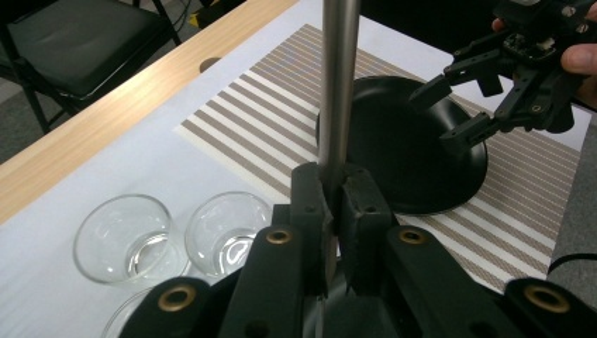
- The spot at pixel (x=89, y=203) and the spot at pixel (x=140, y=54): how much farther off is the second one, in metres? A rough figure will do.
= 0.55
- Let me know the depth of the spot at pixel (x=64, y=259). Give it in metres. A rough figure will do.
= 0.31
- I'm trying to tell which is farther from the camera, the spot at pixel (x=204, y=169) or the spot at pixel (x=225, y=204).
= spot at pixel (x=204, y=169)
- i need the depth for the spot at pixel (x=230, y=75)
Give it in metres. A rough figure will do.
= 0.45
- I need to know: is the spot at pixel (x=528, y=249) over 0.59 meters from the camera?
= No
